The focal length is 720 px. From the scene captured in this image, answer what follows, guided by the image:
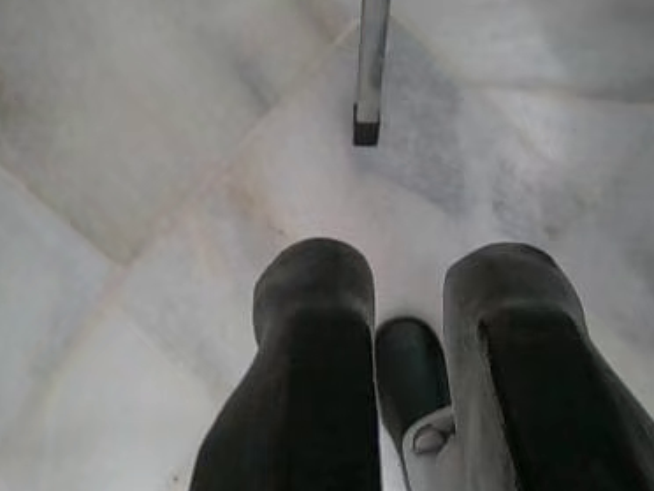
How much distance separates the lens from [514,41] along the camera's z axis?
2.034 feet

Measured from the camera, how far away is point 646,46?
24.34 inches

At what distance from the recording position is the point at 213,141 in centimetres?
62.9

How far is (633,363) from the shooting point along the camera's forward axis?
0.630 metres

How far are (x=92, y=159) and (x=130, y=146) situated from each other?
3.6 centimetres

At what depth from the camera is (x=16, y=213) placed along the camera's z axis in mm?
638

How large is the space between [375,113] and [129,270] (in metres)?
0.256

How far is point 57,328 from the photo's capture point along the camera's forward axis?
2.107 ft

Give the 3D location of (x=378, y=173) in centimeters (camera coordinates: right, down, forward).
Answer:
(4.7, -6.4, 62.7)

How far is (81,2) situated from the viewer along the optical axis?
24.65 inches

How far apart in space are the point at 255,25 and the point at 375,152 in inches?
5.98

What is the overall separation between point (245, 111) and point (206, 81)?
0.140 feet

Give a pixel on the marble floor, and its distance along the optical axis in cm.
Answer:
[72,83], 63.0 cm

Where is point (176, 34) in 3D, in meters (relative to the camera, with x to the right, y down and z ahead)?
(-0.130, -0.184, 0.625)

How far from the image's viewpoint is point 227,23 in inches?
24.53
